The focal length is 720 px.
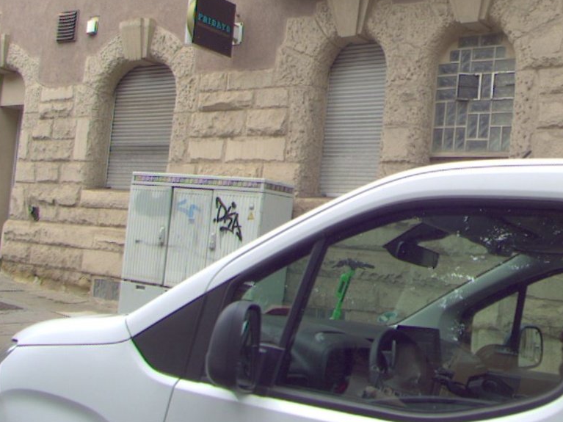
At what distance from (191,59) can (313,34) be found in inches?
76.1

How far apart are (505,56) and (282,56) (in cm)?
268

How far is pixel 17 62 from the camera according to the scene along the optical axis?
39.4 ft

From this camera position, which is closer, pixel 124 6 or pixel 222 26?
pixel 222 26

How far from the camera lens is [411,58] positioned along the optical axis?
7.29m

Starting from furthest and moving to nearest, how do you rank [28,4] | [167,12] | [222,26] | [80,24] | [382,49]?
[28,4], [80,24], [167,12], [222,26], [382,49]

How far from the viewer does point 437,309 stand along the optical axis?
125 inches

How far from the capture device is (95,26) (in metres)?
10.8

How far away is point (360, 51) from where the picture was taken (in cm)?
808

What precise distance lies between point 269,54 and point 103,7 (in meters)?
3.33

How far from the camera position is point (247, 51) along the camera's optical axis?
347 inches

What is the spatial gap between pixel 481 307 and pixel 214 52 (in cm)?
626

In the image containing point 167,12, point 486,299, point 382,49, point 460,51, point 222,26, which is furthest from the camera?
point 167,12

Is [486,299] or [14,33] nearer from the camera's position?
[486,299]

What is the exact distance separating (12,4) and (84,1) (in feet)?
6.16

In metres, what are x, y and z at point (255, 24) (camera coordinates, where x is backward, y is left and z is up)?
(-8.77, 0.26, 2.13)

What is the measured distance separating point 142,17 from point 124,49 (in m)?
0.49

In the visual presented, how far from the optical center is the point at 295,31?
27.4 ft

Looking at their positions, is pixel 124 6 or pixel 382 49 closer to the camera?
pixel 382 49

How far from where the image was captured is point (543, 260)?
149cm

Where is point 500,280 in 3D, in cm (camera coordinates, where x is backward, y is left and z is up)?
(-295, -93, -29)

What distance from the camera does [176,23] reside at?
971 centimetres

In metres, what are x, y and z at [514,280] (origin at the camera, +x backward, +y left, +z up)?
(-2.93, -0.98, -0.28)
